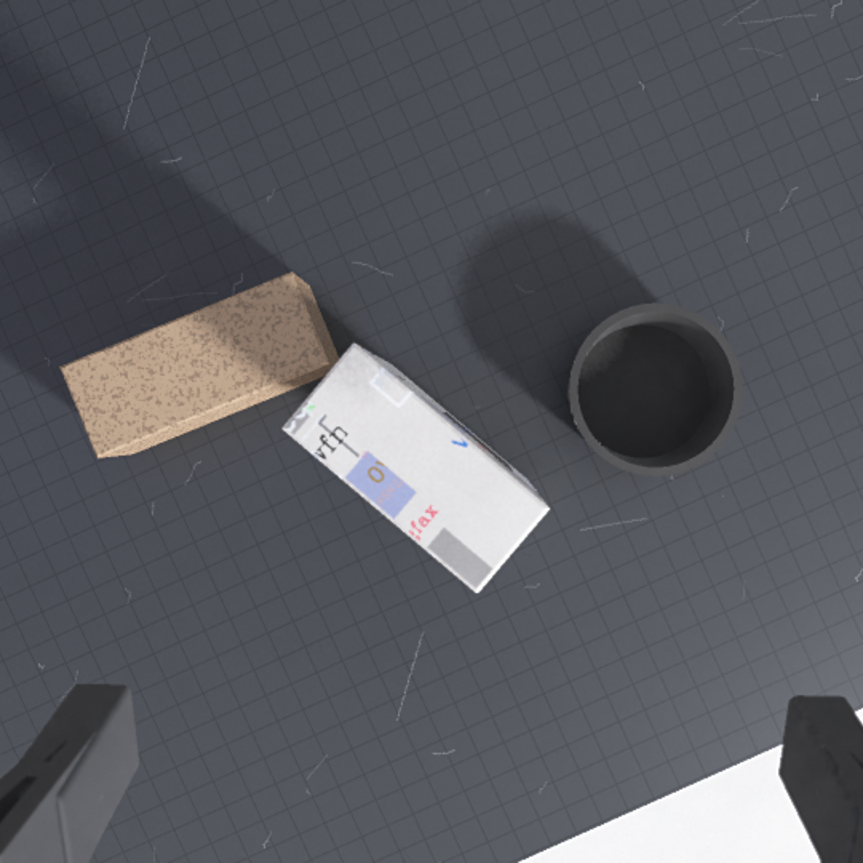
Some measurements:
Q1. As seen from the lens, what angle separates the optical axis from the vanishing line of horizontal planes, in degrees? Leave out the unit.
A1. 87

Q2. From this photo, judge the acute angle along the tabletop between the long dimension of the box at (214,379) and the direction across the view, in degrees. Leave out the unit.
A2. 22

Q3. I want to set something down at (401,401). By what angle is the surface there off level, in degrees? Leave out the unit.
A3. 1

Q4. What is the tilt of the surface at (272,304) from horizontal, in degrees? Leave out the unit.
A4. 0

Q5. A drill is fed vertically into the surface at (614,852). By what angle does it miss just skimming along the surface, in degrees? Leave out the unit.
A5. 90

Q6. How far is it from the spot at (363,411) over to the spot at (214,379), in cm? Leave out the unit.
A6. 8

